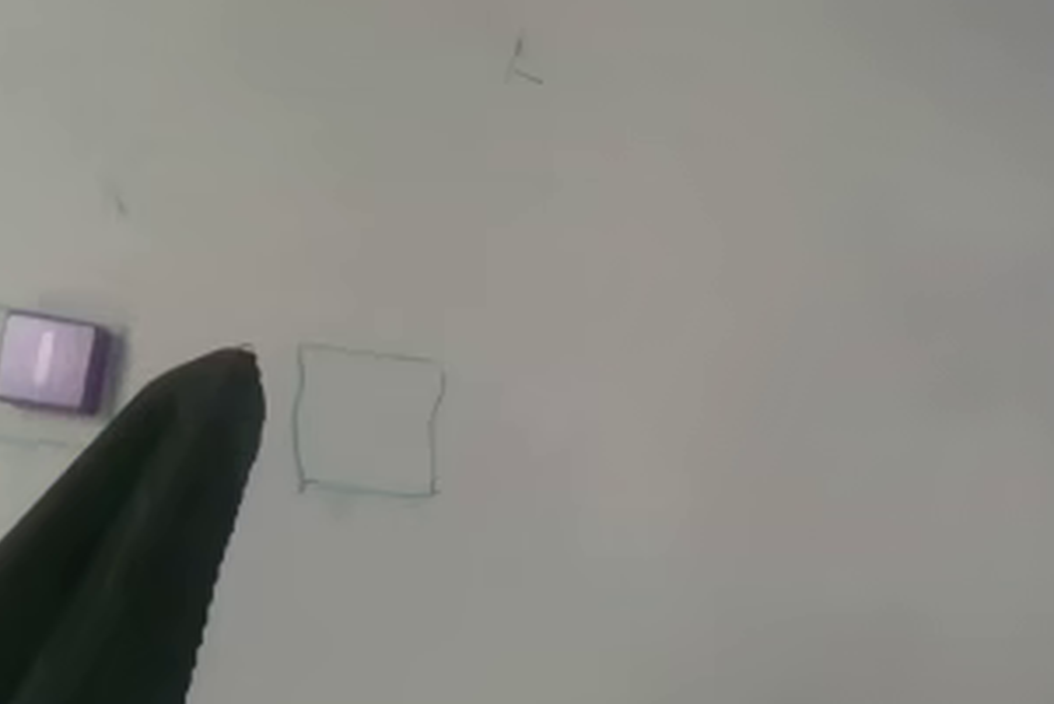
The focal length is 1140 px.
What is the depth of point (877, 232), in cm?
40.9
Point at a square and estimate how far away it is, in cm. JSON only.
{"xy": [369, 394], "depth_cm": 39.0}
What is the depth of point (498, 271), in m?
0.397
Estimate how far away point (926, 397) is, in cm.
40.6
